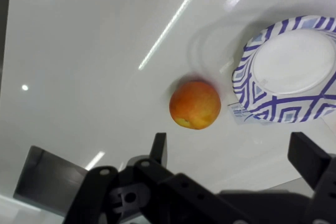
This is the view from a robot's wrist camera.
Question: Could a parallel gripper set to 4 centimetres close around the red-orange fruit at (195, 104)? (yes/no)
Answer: no

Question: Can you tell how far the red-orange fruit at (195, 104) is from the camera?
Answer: 33.6 centimetres or so.

